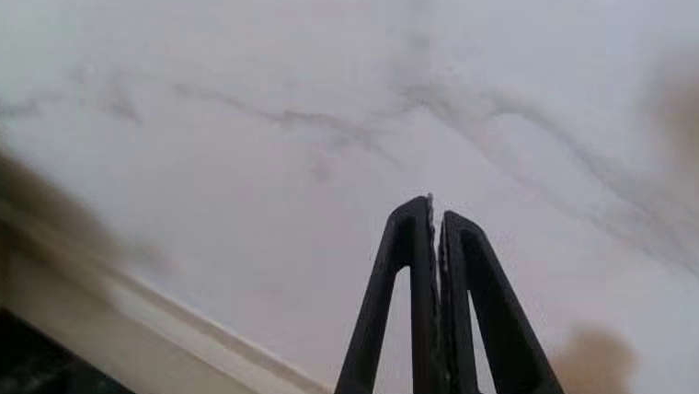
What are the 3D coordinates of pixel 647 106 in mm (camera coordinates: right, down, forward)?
(104, -31, 206)

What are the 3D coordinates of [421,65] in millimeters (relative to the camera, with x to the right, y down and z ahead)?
(30, -52, 244)

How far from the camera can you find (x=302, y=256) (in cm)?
36.4

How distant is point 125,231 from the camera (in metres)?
0.458

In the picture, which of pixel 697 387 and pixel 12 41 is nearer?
pixel 697 387

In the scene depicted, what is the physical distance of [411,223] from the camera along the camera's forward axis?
12.5 cm

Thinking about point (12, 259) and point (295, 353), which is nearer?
point (295, 353)

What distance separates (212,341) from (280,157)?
0.718ft

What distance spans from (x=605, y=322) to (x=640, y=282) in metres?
0.033

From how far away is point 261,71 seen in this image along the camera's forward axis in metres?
0.291

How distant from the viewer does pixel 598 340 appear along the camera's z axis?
281 mm

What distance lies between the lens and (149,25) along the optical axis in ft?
1.018

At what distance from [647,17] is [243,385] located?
400 mm

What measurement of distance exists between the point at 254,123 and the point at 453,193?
0.112m

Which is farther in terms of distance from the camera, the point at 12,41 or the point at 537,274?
the point at 12,41

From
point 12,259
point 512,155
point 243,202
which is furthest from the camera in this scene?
point 12,259

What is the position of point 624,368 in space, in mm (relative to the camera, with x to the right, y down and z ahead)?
(136, 85, 282)

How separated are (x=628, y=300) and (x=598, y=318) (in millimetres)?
20

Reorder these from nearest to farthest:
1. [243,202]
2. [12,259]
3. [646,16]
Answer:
[646,16], [243,202], [12,259]

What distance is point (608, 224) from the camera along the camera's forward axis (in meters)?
0.241

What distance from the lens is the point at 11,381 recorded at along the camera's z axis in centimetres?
46.8

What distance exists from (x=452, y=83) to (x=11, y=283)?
0.473 m

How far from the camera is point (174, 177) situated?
384 millimetres
